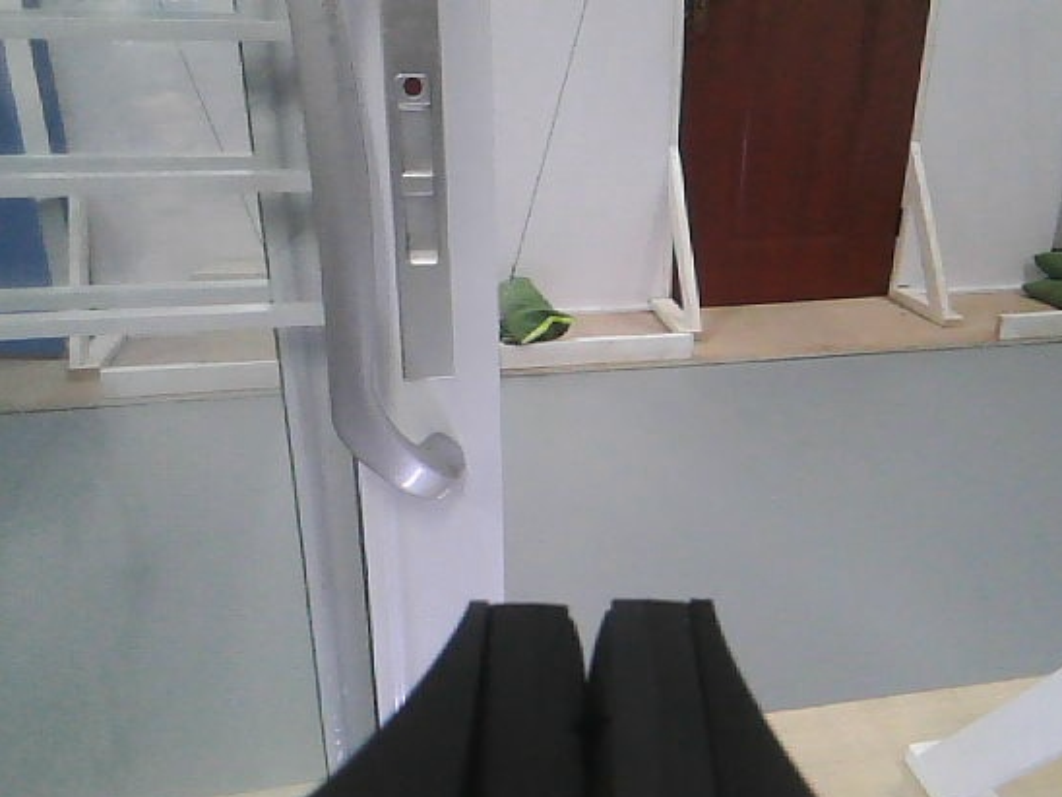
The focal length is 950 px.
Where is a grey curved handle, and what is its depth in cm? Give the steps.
Location: (429, 466)
Edge pixels: (294, 52), (413, 494)
Apparent size = √((413 - 294)² + (494 - 52)²) = 458 px
Real size ≈ 21.7 cm
Distance = focal length · real size / apparent size = 950 · 21.7 / 458 = 45.0 cm
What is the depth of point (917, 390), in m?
2.808
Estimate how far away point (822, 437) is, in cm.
248.5
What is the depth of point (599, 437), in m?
2.446
